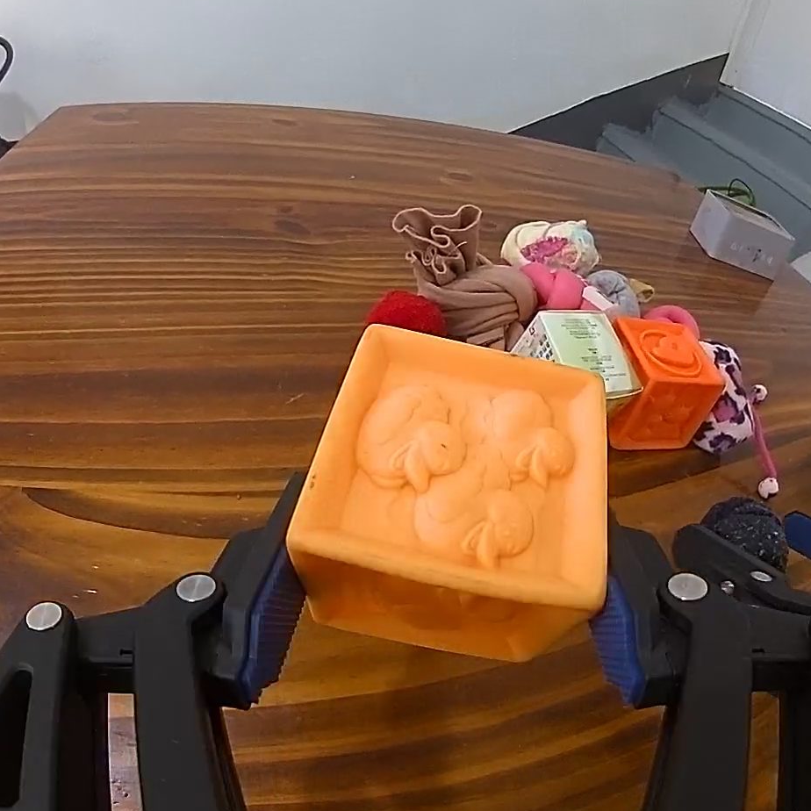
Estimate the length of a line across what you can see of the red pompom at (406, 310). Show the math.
Physical size ≈ 3.6 cm
Edges: (374, 305), (443, 317)
Size in the image = √((443 - 374)² + (317 - 305)²) = 70 px
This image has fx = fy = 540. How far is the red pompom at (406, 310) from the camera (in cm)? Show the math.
Distance from the camera = focal length · physical size / size in the image = 540 · 3.6 / 70 = 27.8 cm
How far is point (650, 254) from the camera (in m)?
0.511
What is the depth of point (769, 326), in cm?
45.6
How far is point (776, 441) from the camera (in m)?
0.314
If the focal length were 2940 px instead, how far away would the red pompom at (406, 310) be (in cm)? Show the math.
Distance from the camera = focal length · physical size / size in the image = 2940 · 3.6 / 70 = 151.2 cm
